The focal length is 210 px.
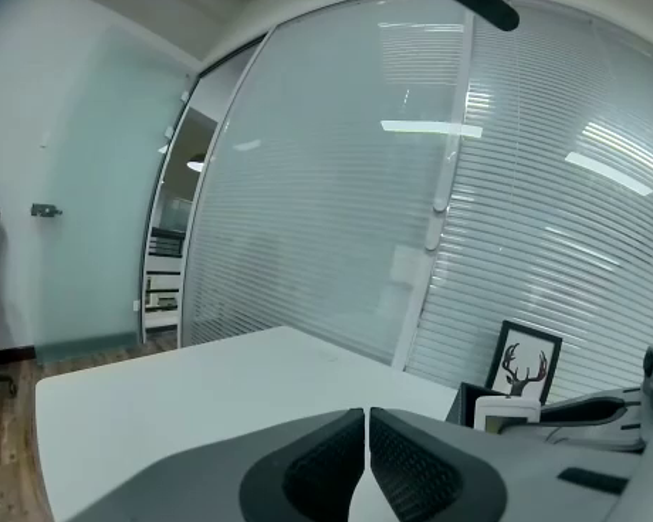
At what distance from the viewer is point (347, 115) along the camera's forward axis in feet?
2.18

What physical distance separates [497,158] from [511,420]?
1.971ft

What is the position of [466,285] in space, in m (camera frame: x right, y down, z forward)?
(0.334, 0.051, 0.445)

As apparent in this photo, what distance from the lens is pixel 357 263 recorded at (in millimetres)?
590

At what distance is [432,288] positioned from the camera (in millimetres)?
485

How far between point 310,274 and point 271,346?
0.810 feet

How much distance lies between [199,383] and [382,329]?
434 mm

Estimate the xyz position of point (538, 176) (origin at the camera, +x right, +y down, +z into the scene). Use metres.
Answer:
(0.514, -0.244, 0.378)

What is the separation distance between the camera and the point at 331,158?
0.67 meters

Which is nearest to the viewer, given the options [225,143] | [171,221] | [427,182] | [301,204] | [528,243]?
[528,243]

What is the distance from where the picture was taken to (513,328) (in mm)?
346

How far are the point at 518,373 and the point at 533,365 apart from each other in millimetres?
39

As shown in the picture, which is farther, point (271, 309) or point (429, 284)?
point (271, 309)

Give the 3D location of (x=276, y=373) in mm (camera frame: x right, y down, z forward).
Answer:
(-107, 221, 391)

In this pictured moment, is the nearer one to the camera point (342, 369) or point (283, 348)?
point (342, 369)

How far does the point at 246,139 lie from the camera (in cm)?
91.1

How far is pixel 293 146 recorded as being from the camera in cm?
76.1

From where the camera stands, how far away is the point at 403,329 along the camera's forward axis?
0.49 meters

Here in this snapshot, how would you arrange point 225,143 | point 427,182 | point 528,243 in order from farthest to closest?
point 225,143, point 427,182, point 528,243

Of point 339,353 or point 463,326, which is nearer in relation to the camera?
point 463,326

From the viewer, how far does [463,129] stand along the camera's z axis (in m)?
0.48

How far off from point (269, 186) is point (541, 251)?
867mm

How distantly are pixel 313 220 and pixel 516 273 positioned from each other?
0.58m
